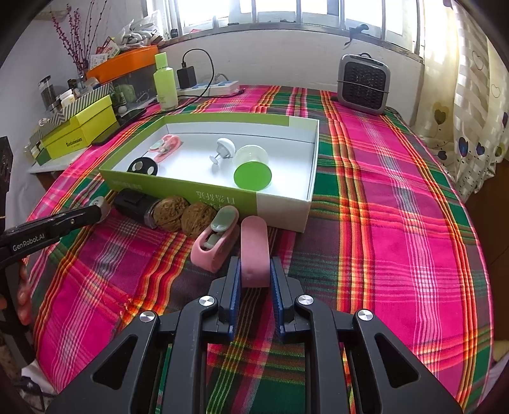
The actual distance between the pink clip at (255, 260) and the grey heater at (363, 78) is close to 0.43 m.
